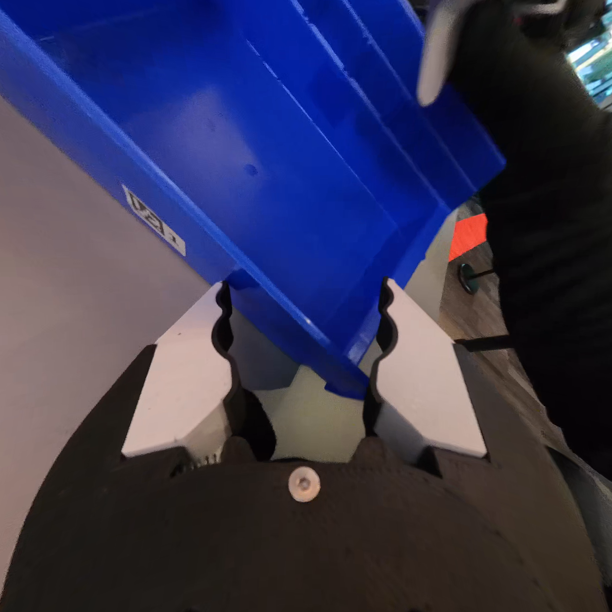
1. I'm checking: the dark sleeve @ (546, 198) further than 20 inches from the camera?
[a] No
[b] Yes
[a] No
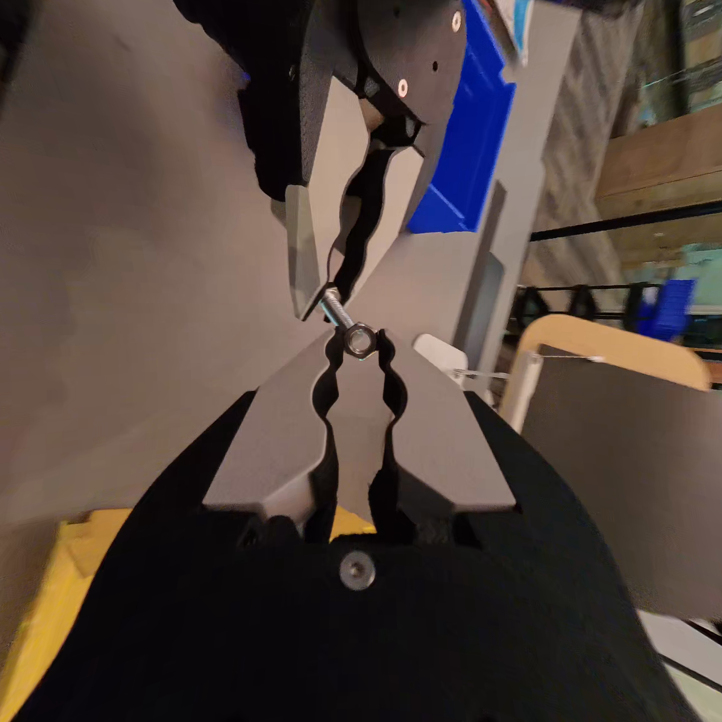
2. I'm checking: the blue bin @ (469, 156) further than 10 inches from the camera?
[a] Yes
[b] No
[a] Yes
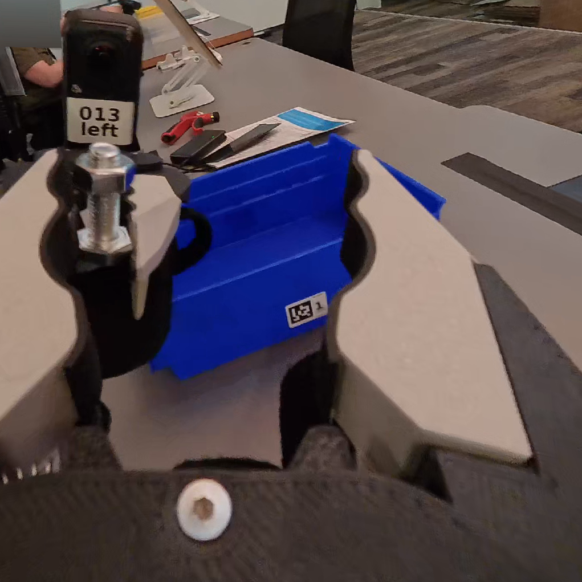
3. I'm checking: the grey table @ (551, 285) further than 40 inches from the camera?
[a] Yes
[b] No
[b] No
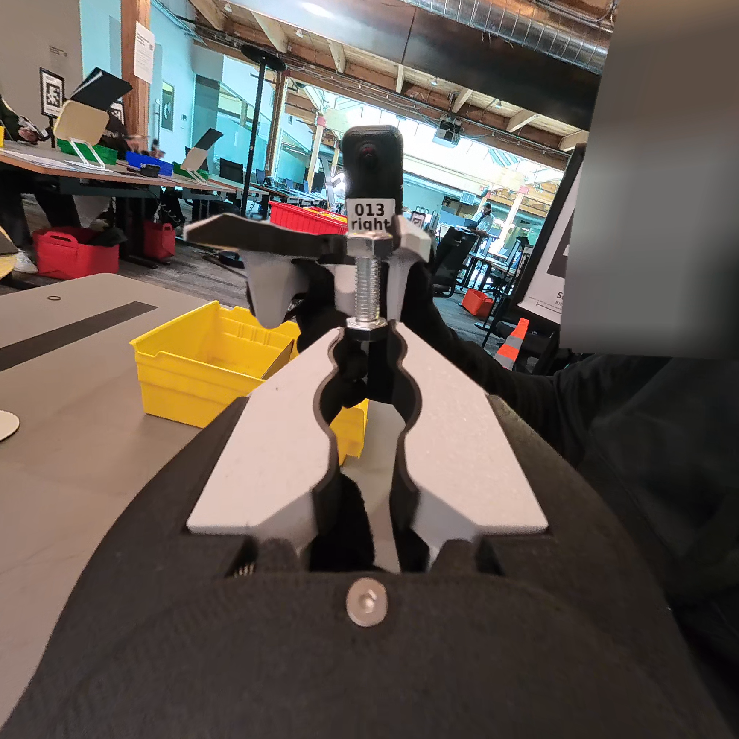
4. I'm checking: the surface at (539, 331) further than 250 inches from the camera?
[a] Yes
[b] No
[b] No
